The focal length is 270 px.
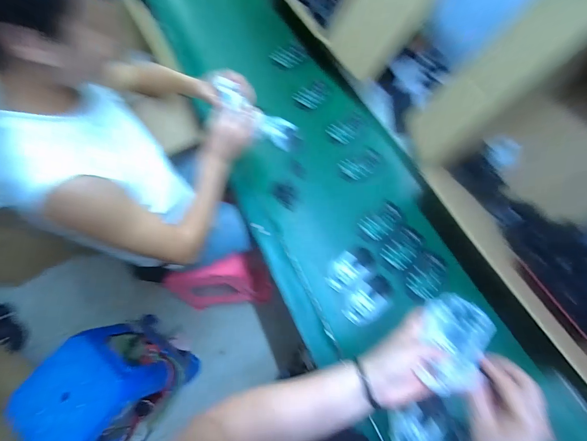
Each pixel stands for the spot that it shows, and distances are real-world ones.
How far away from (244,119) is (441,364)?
22.10 inches

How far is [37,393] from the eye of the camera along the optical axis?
2.625 feet

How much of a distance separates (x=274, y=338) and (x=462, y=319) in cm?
92.2

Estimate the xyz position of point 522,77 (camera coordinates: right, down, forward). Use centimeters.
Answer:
(40.4, -25.1, 47.2)

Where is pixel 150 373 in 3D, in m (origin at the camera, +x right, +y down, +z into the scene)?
(-0.532, 0.567, 0.995)

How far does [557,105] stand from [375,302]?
751 millimetres

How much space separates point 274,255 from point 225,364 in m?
0.88

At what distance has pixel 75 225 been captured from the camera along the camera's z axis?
1.451 feet

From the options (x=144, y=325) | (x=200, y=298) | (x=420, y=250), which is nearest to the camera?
(x=420, y=250)

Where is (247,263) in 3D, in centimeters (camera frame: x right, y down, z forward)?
(-17.4, 16.3, 101.2)

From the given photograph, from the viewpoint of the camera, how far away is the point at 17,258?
136.8cm

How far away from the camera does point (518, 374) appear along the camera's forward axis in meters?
0.31

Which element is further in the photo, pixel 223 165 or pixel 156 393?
pixel 156 393

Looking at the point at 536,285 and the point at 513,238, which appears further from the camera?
the point at 513,238

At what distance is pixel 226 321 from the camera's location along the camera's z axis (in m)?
1.28

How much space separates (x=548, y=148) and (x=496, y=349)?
0.58m

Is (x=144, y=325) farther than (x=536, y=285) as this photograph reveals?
Yes

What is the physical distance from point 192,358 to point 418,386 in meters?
1.13

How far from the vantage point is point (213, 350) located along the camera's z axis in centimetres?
123.9

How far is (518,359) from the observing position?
1.801 feet

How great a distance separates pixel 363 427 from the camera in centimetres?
49.6

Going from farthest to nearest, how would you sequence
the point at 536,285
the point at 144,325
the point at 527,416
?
the point at 144,325 → the point at 536,285 → the point at 527,416

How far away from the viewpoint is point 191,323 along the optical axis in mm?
1236
